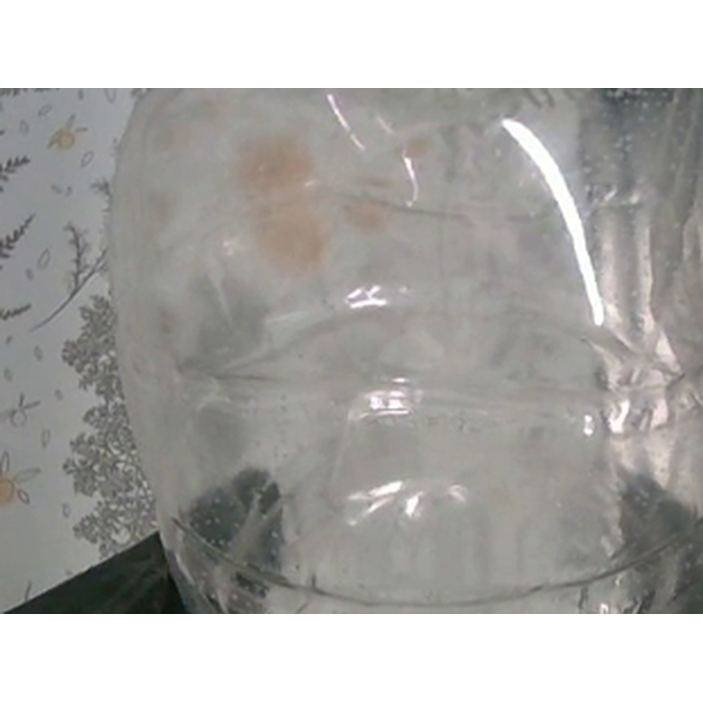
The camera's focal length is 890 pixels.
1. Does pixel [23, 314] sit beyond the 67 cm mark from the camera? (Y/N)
N.
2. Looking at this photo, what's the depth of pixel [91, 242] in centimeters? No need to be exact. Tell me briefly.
41 cm or so.
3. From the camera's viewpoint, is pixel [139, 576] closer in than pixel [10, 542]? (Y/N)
Y.
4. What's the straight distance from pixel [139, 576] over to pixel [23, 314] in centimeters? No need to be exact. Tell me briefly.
33 cm
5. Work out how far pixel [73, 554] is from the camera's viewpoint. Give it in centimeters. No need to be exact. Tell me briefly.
That's 38 cm.
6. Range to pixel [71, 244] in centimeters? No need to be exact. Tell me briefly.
Somewhere near 41 cm.
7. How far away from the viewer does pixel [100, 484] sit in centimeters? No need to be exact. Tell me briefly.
Somewhere near 38 cm.
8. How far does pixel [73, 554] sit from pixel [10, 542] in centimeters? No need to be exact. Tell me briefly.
Approximately 3 cm.
